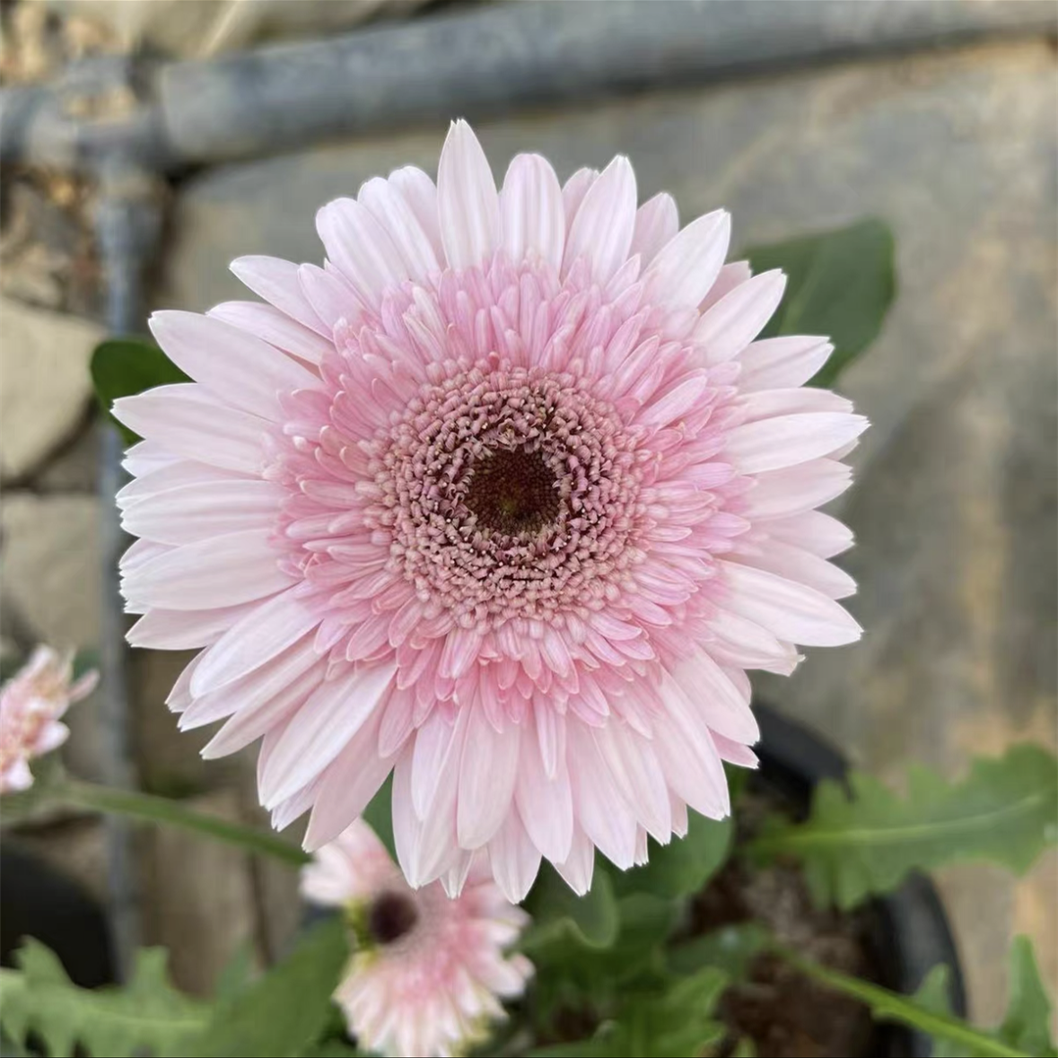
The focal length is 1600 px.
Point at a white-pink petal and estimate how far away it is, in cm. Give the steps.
Pixel: (211, 573)
Edge pixels: (124, 586), (278, 563)
Span in pixels = √((278 − 124)² + (586 − 563)²) = 156 px
Real span ≈ 2.3 cm
Depth = focal length × real span / span in pixels = 1600 × 2.3 / 156 = 23.6 cm
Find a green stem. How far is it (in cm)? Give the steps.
Pixel: (176, 817)
Edge pixels: (57, 786), (309, 856)
Span in pixels = √((309 − 57)² + (856 − 786)²) = 262 px
Real span ≈ 4.7 cm
Depth = focal length × real span / span in pixels = 1600 × 4.7 / 262 = 28.7 cm
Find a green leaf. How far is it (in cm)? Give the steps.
Pixel: (833, 288)
Edge pixels: (816, 383), (845, 229)
Span in pixels = √((845 − 816)² + (383 − 229)²) = 157 px
Real span ≈ 3.1 cm
Depth = focal length × real span / span in pixels = 1600 × 3.1 / 157 = 31.6 cm
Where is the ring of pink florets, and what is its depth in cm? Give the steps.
Pixel: (453, 503)
Edge pixels: (279, 529), (720, 436)
Span in pixels = √((720 − 279)² + (529 − 436)²) = 451 px
Real span ≈ 6.9 cm
Depth = focal length × real span / span in pixels = 1600 × 6.9 / 451 = 24.5 cm
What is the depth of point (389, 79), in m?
0.44
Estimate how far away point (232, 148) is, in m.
0.45
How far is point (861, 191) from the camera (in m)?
0.44
